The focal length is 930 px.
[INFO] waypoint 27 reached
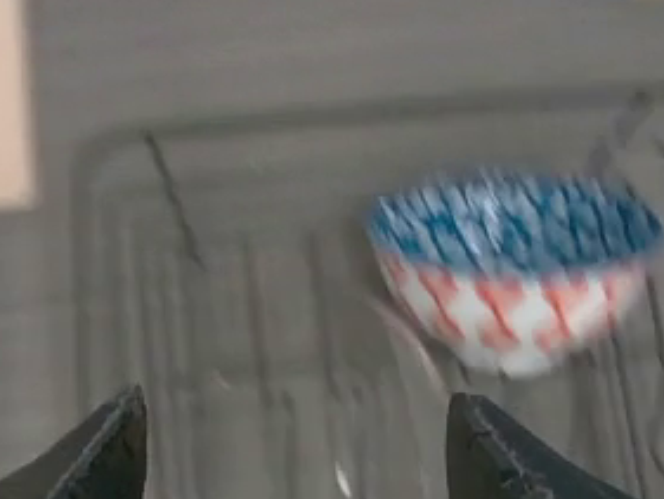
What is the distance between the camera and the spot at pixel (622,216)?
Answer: 39.2 cm
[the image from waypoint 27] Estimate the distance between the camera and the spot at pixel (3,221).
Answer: 43.7 cm
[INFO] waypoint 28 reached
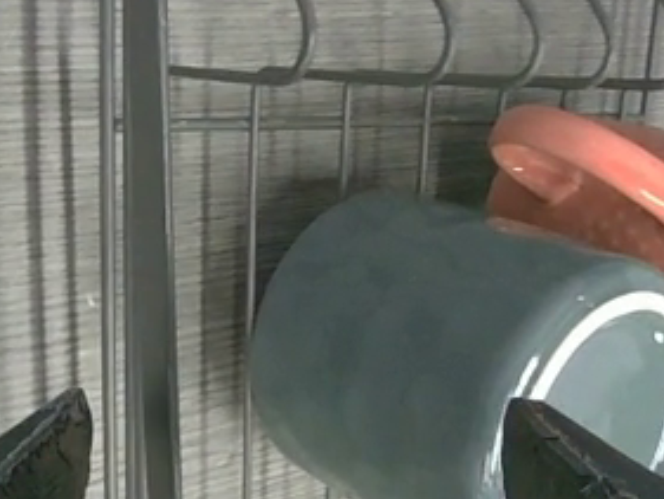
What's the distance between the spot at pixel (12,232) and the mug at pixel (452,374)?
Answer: 11.8 cm
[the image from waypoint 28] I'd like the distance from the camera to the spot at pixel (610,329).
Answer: 20.7 cm
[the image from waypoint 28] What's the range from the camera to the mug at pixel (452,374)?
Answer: 19.7 cm
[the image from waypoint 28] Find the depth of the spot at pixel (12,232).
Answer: 23.6 cm
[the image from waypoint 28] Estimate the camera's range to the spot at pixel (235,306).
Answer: 27.8 cm
